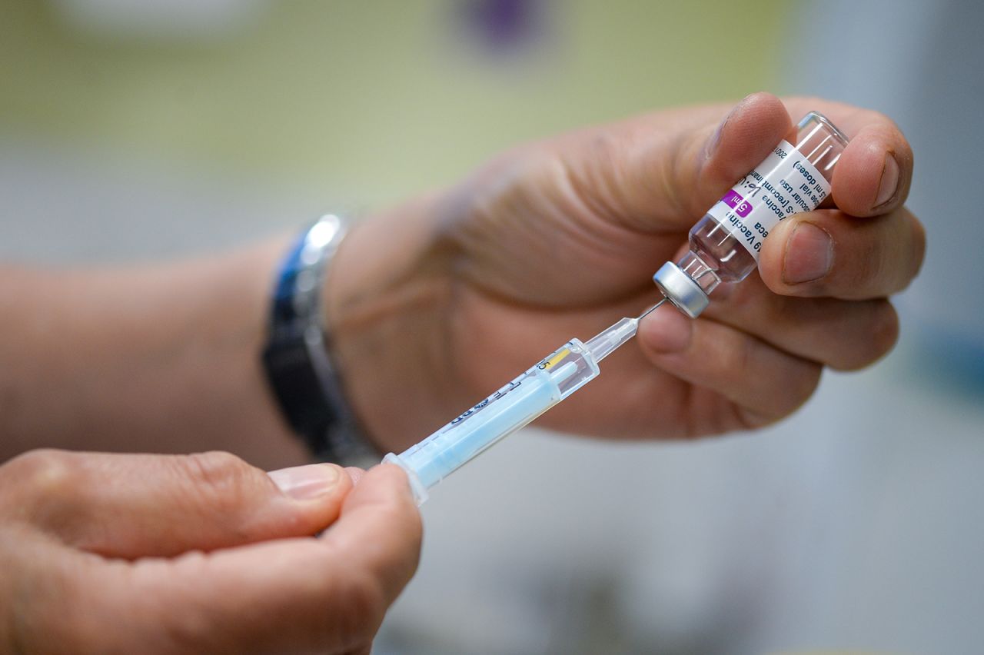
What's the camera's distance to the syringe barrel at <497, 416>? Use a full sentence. The distance between the lens and the syringe barrel at <497, 416> is 21.0 cm.
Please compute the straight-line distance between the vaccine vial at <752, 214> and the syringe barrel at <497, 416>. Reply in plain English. Straight-line distance, the vaccine vial at <752, 214> to the syringe barrel at <497, 416>: 6.5 cm.
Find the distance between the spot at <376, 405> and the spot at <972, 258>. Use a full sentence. In the real scene, the spot at <376, 405> and the spot at <972, 258> are separated by 17.6 cm, point to point.
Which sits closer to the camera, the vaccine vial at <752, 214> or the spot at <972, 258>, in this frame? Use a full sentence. Between the vaccine vial at <752, 214> and the spot at <972, 258>, the lens is nearest to the vaccine vial at <752, 214>.
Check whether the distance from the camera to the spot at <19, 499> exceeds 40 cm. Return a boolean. false
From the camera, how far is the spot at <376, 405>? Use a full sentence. The camera is separated from the spot at <376, 405> by 31.5 cm.
